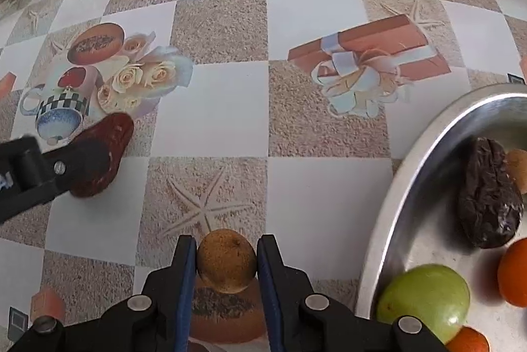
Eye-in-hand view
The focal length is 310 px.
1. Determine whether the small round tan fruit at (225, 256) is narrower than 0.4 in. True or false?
false
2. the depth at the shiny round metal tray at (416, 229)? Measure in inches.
Its depth is about 5.0 in.
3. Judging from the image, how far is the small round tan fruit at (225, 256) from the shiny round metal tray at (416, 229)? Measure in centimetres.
The distance is about 9.3 cm.
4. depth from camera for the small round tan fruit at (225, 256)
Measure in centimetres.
It's about 11.4 cm away.
